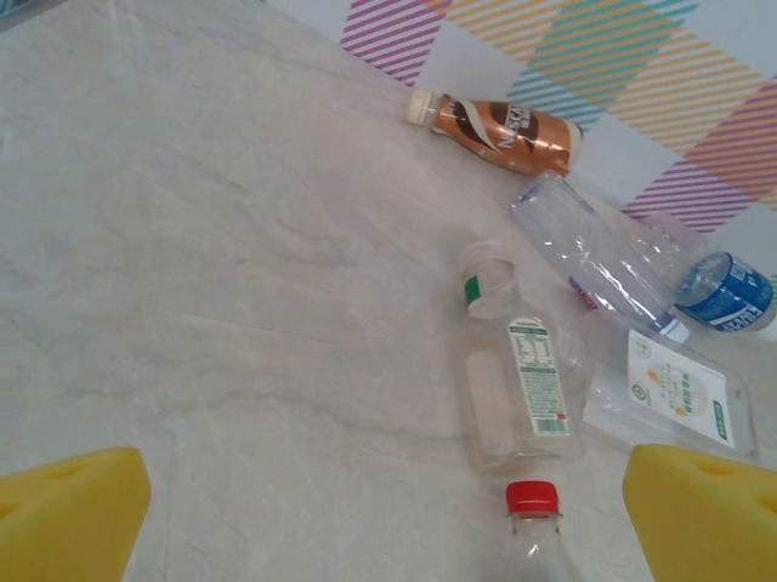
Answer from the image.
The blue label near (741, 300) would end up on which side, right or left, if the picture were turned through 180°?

left

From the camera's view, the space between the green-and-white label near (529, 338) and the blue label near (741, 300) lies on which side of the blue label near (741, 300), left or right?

left

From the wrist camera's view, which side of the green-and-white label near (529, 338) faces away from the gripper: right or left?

right

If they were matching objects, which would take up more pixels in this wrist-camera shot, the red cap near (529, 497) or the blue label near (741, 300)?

the red cap

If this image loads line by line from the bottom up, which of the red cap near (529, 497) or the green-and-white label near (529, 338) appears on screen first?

the red cap

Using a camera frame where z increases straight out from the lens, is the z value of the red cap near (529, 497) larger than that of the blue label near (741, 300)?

no

